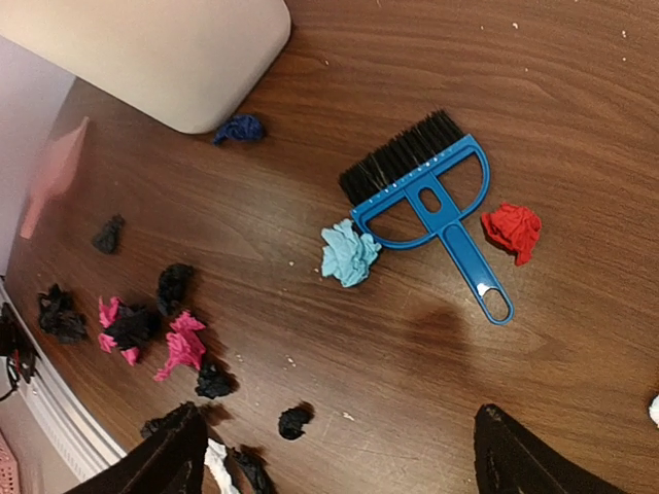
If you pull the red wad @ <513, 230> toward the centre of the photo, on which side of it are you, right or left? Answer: left
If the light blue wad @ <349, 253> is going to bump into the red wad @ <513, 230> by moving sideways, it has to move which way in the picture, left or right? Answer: right
